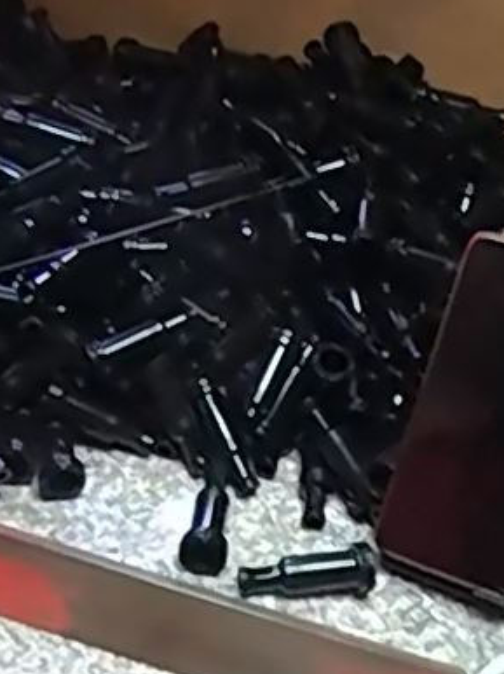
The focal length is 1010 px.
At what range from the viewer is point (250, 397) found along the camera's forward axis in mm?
548

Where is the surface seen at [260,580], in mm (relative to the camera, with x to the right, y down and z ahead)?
(4, 120, 502)

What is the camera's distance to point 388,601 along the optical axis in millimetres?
512

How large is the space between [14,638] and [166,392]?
0.161 metres

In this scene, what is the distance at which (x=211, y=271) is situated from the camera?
59.3 centimetres

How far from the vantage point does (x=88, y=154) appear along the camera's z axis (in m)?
0.637

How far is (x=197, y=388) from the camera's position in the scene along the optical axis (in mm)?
572

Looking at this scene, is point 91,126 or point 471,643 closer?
point 471,643

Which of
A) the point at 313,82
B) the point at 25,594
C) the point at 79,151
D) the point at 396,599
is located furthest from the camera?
the point at 313,82

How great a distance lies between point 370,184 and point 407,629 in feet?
0.862

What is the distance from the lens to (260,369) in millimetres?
554

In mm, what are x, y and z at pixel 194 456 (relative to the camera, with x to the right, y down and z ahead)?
(-32, 66, 559)

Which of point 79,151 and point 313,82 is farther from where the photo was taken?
point 313,82

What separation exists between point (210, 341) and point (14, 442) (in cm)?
12.3

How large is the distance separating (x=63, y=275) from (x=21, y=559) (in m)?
0.178

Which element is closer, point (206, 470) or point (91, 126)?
point (206, 470)

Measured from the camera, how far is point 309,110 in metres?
0.667

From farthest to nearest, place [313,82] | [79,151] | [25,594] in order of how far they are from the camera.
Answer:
[313,82] → [79,151] → [25,594]

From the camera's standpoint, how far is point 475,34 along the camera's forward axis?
71.5 cm

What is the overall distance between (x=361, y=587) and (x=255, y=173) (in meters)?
0.251

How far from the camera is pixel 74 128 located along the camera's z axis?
0.650m

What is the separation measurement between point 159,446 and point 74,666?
149mm

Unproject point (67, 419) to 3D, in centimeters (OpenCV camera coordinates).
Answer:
(-10.2, 4.6, 55.3)
